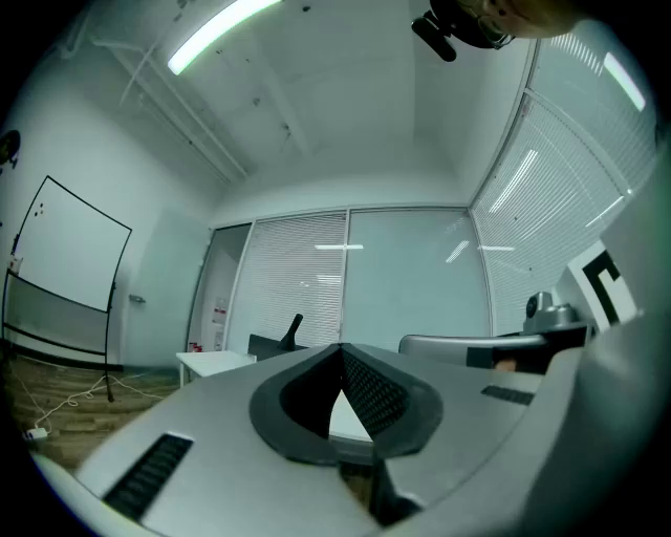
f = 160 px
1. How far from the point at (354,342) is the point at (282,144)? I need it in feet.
9.0
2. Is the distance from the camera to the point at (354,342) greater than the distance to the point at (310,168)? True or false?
false
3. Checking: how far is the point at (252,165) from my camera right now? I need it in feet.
7.5
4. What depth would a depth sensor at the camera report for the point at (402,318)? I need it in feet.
3.8
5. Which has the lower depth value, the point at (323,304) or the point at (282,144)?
point at (323,304)
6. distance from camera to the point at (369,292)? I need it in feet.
4.2
